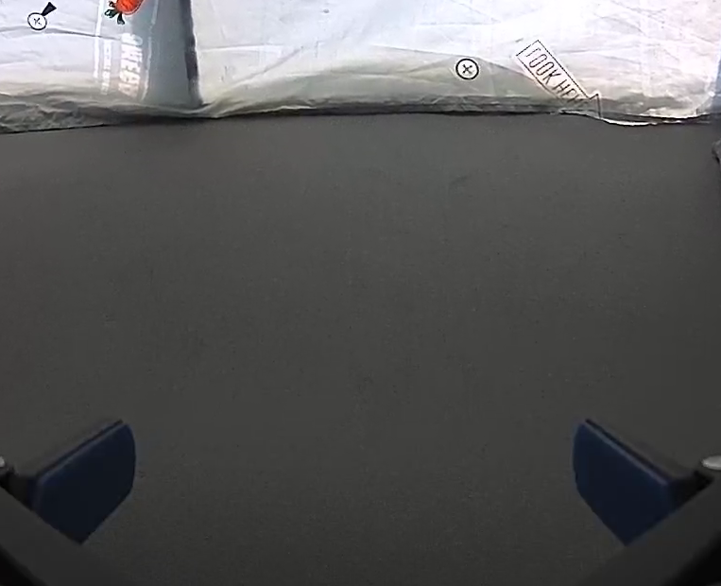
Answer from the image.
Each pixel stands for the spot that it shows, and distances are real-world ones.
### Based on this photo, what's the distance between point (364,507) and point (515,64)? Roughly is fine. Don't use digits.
Sixty-seven centimetres.

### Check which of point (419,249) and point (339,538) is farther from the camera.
Point (419,249).

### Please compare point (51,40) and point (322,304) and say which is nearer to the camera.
Point (322,304).

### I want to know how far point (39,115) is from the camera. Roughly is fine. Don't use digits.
Ninety centimetres.

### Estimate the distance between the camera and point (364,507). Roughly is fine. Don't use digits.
Forty-one centimetres.

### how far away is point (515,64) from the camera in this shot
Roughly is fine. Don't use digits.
Eighty-nine centimetres.

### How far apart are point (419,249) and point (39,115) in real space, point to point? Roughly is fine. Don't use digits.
Sixty-one centimetres.

